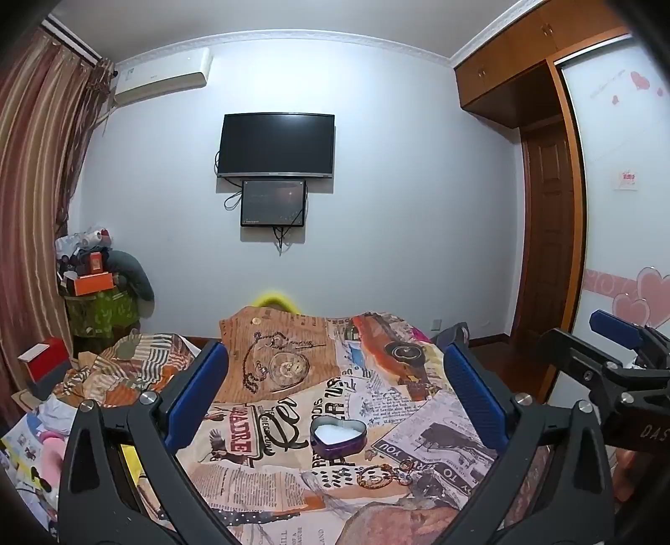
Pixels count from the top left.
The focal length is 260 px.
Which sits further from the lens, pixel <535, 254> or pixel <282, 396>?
pixel <535, 254>
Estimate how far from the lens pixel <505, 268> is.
1.93 m
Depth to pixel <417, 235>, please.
1.74 m
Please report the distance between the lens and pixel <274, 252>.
1.60 m
